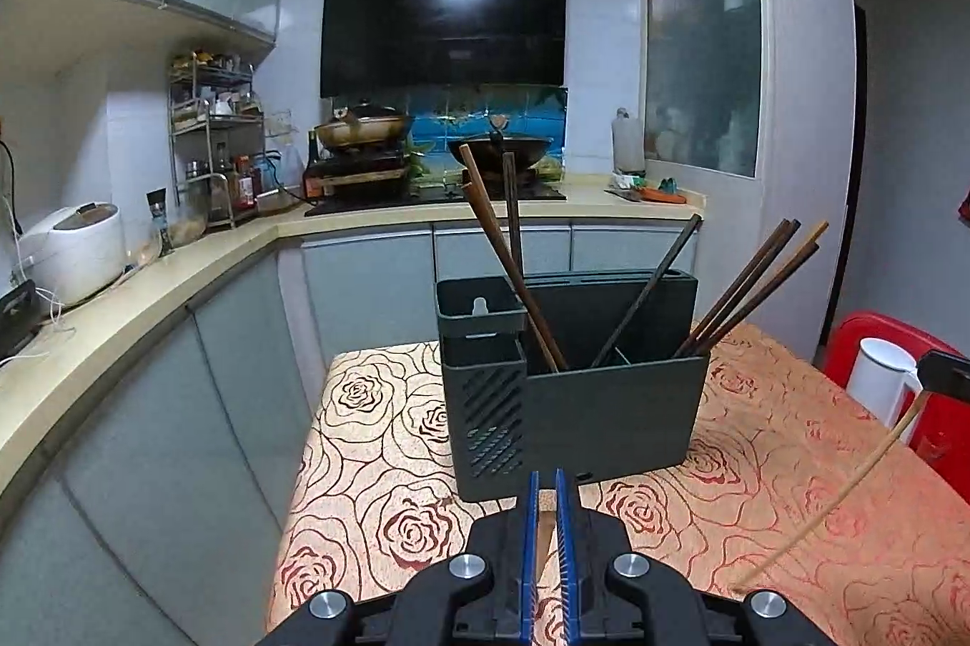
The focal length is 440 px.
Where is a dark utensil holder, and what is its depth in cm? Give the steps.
Position in the image: (622, 416)
Edges: (567, 274), (585, 481)
Size in the image = √((585 − 567)² + (481 − 274)²) = 208 px
Physical size ≈ 17.1 cm
Depth = focal length × physical size ÷ size in the image = 440 × 17.1 ÷ 208 = 36.2 cm
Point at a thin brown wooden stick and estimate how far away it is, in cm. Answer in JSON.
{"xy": [785, 229], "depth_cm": 29.8}
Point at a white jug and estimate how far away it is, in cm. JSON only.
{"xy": [884, 371], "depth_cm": 64.3}
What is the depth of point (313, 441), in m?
0.406
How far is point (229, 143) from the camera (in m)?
1.040
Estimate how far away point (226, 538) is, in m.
0.659
